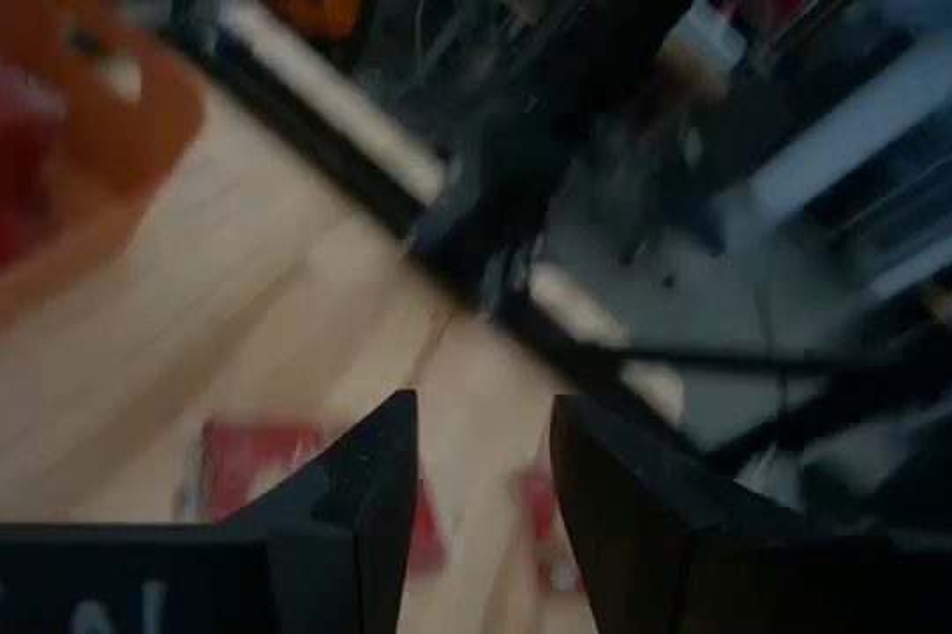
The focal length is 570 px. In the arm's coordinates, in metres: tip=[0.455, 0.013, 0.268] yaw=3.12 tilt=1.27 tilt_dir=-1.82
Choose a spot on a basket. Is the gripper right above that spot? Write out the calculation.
Basket: at (129, 132)
Where the gripper would land: below the image
Offset right in the image ≈ -0.138 m
Offset up in the image ≈ 0.300 m
Image right, in the arm's axes = (cos(yaw), sin(yaw)) = (cos(3.12), sin(3.12)) = (-1.000, 0.022)
Image up, in the arm's axes = (-sin(yaw), cos(yaw)) = (-0.022, -1.000)
Move = offset right · image right + offset up · image up = -0.138 · (-1.000, 0.022) + 0.300 · (-0.022, -1.000) = (0.131, -0.303) m
Goal = tip + move = (0.455, 0.013) + (0.131, -0.303) = (0.586, -0.290) m
Length of the move = √(0.131² + (-0.303)²) = 0.330 m
Lined up (within 0.02 m)? 0.330 ≥ 0.02, so no
